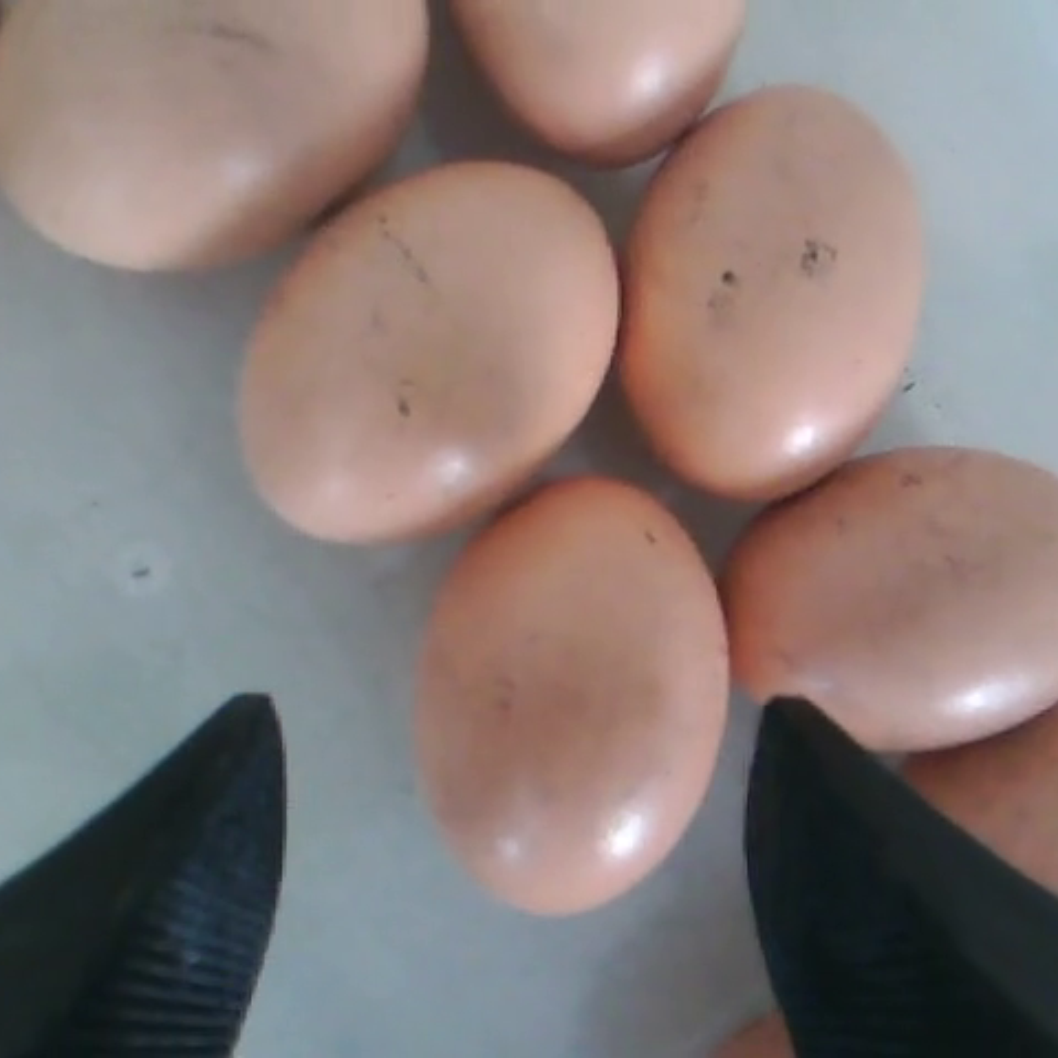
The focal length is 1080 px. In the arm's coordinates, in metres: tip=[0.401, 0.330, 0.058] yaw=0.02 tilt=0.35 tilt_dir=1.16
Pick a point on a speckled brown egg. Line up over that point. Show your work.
Speckled brown egg: at (933, 594)
Going straight down, the gripper lands at: (513, 751)
Gap right in the picture ≈ 0.052 m
Gap up in the picture ≈ 0.019 m
Picture right, in the arm's axes = (cos(yaw), sin(yaw)) = (cos(0.02), sin(0.02)) = (1.000, 0.020)
Picture up, in the arm's axes = (-sin(yaw), cos(yaw)) = (-0.020, 1.000)
Move = gap right × picture right + gap up × picture up = 0.052 × (1.000, 0.020) + 0.019 × (-0.020, 1.000) = (0.052, 0.020) m
Target = tip + move = (0.401, 0.330) + (0.052, 0.020) = (0.453, 0.350) m
Length of the move = √(0.052² + 0.020²) = 0.056 m
Lined up already (within 0.02 m)? 0.056 ≥ 0.02, so no
